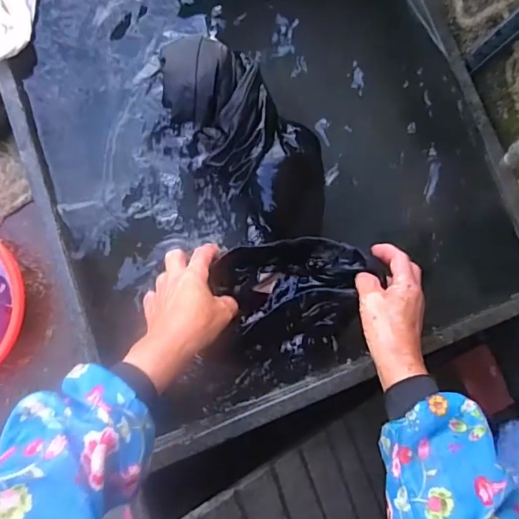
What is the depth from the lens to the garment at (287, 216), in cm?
53.9
